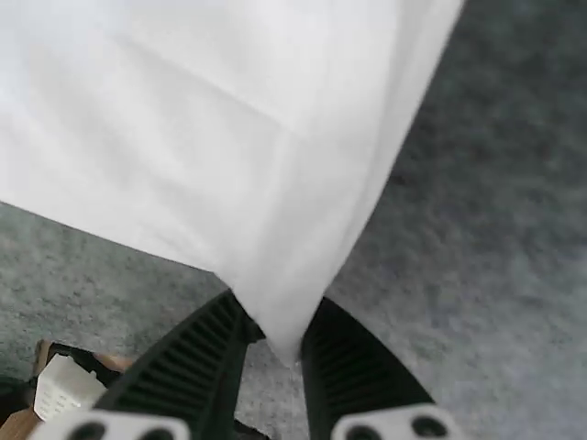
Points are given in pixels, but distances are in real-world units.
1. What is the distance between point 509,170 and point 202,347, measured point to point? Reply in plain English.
Roughly 8.9 centimetres.
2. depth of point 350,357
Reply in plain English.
It's about 9.4 centimetres away.
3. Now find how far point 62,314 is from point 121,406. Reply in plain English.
I'd say 14.8 centimetres.
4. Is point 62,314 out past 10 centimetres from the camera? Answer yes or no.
yes
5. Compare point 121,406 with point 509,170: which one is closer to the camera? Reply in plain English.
Point 121,406.
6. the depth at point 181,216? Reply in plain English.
Maybe 13.9 centimetres.
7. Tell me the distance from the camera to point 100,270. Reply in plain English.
About 17.4 centimetres from the camera.
